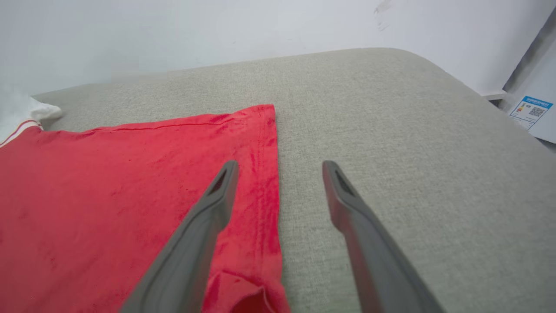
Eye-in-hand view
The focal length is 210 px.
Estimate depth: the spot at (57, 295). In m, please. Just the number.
0.133
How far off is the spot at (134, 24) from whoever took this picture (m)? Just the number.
0.484
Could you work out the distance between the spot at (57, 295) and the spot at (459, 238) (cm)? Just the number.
27.6
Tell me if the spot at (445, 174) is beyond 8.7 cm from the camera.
Yes.
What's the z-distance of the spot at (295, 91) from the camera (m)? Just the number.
0.274
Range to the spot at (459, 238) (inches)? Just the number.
5.6
